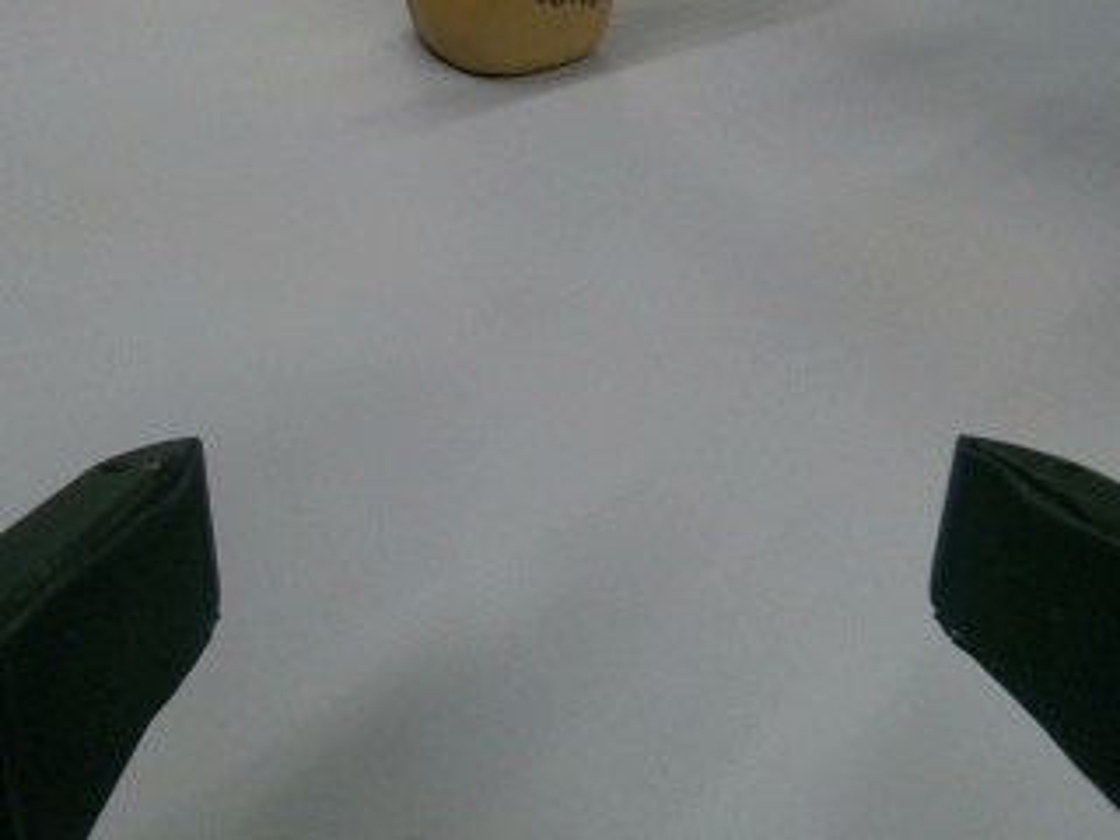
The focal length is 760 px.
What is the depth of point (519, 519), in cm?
16.5
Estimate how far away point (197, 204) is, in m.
0.23
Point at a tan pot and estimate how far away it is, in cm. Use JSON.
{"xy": [498, 36], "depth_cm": 29.0}
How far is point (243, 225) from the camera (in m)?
0.23
